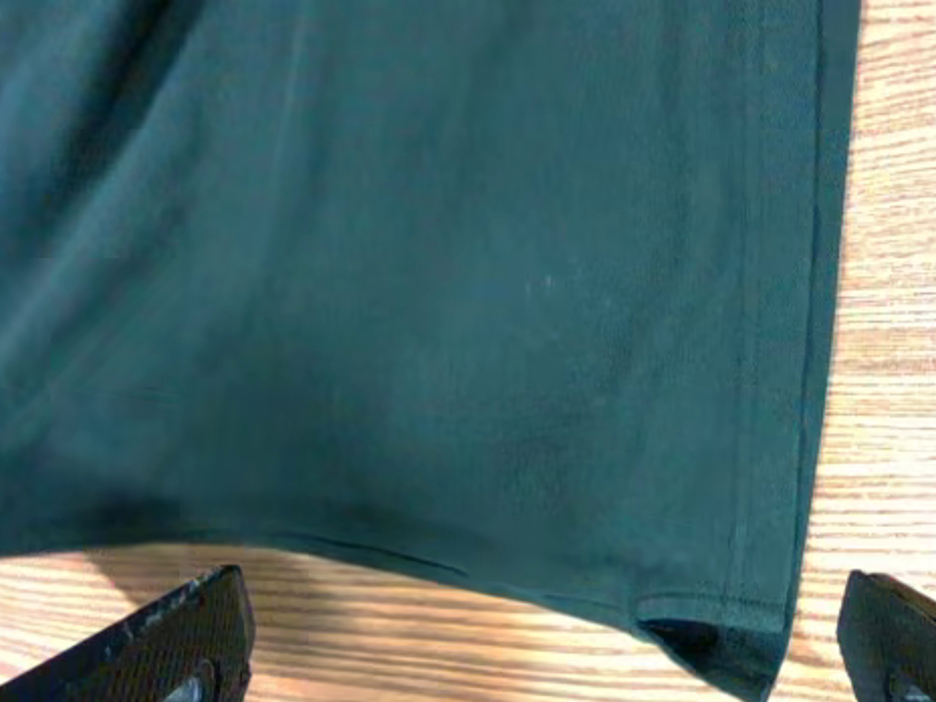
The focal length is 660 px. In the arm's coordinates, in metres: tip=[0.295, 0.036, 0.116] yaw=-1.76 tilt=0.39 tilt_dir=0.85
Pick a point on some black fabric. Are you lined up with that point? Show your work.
Black fabric: at (380, 259)
Going straight down, the gripper lands at: (693, 381)
Error right in the picture ≈ -0.119 m
Error up in the picture ≈ 0.035 m
Picture right, in the arm's axes = (cos(yaw), sin(yaw)) = (cos(-1.76), sin(-1.76)) = (-0.188, -0.982)
Picture up, in the arm's axes = (-sin(yaw), cos(yaw)) = (0.982, -0.188)
Move = error right × picture right + error up × picture up = -0.119 × (-0.188, -0.982) + 0.035 × (0.982, -0.188) = (0.057, 0.110) m
Goal = tip + move = (0.295, 0.036) + (0.057, 0.110) = (0.352, 0.146) m
Distance to move = √(0.057² + 0.110²) = 0.124 m
Lined up (within 0.02 m)? 0.124 ≥ 0.02, so no
